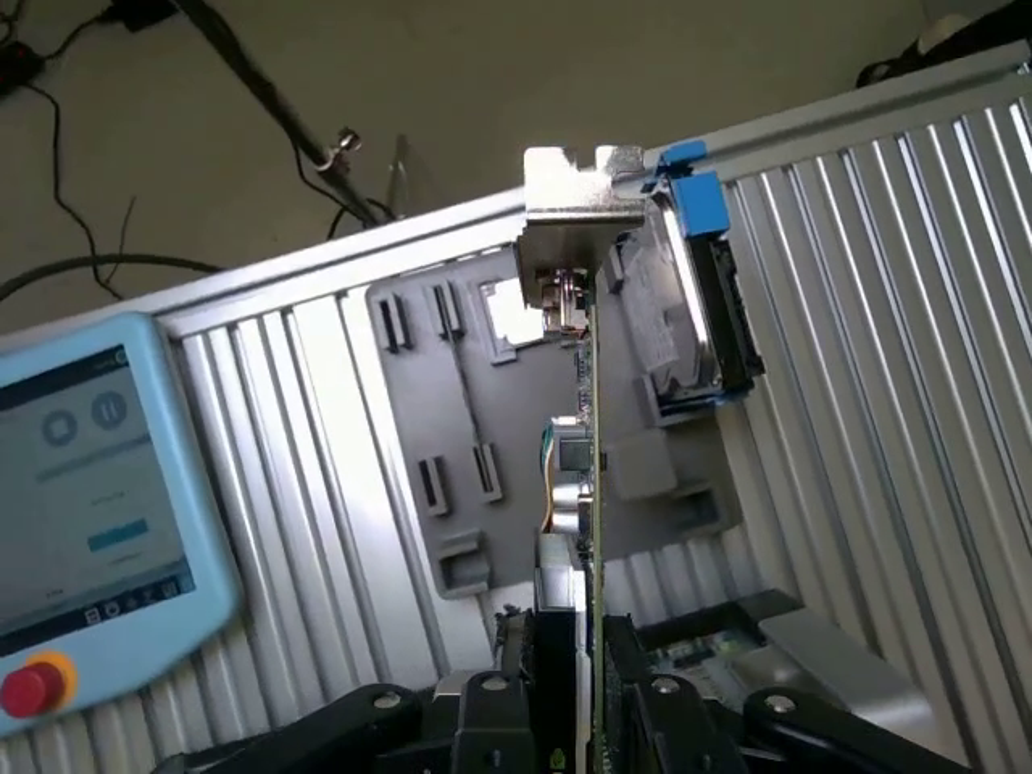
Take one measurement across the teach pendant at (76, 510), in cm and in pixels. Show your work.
Real size ≈ 22.8 cm
Opposite edges: (27, 346), (131, 692)
Apparent size = √((131 - 27)² + (692 - 346)²) = 361 px
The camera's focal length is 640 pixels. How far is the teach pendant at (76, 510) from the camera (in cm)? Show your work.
Distance from the camera = focal length × real size / apparent size = 640 × 22.8 / 361 = 40.4 cm
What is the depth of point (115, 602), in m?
0.394
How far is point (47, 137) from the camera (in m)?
1.331
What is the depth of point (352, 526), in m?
0.428
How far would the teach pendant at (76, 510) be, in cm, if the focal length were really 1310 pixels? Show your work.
Distance from the camera = focal length × real size / apparent size = 1310 × 22.8 / 361 = 82.7 cm
